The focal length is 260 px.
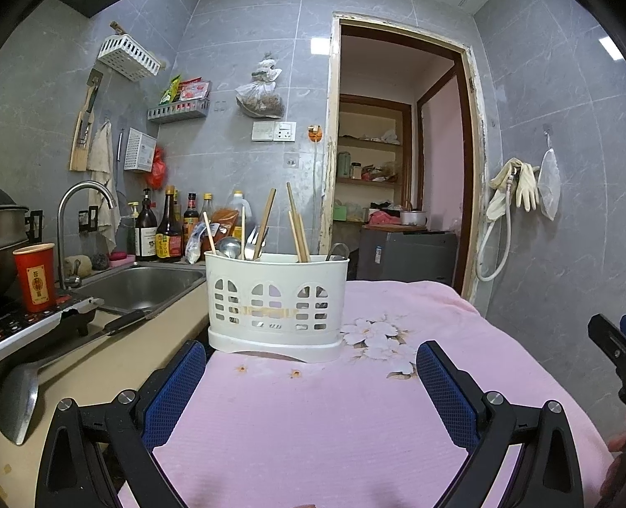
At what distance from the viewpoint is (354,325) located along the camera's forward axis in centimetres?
41.2

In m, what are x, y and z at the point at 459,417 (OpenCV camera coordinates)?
(0.050, 0.054, 0.062)

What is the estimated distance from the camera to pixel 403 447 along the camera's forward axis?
157mm

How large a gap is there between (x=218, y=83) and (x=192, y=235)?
2.250ft

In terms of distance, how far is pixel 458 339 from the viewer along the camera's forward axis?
0.36m

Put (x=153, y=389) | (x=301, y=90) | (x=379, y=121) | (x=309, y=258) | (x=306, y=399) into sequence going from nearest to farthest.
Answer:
(x=153, y=389) < (x=306, y=399) < (x=309, y=258) < (x=301, y=90) < (x=379, y=121)

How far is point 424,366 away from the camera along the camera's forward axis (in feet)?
0.32

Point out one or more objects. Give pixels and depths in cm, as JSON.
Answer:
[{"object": "sink", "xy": [142, 281], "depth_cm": 69.6}, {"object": "white holder", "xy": [277, 306], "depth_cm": 29.0}, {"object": "pink cloth", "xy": [308, 426], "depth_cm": 18.6}]

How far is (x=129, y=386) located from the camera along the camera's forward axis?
0.18 metres

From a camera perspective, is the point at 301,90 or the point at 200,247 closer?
the point at 200,247

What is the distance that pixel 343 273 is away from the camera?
30.4 centimetres

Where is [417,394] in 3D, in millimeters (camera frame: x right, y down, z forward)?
(115, 151, 229)

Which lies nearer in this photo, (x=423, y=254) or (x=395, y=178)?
(x=423, y=254)

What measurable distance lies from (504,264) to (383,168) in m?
1.57

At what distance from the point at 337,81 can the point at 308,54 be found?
0.20m

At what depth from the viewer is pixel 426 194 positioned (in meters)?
1.93

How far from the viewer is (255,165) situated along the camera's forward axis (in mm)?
933

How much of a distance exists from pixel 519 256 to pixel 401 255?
0.67 metres
